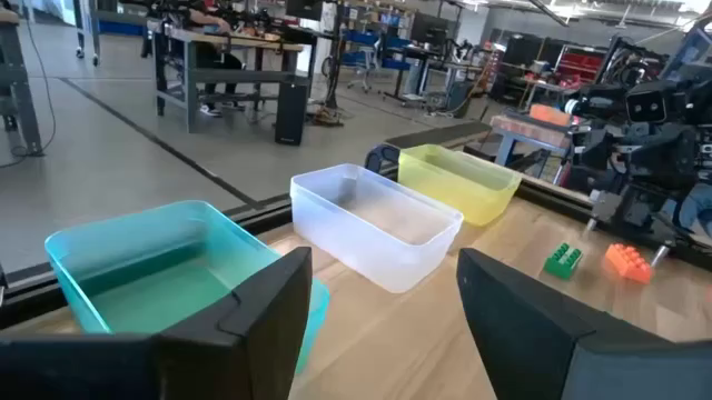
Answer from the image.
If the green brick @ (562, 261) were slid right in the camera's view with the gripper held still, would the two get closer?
no
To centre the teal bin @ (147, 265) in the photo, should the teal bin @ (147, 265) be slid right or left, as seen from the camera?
right
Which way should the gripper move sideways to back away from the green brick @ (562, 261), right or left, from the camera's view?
left
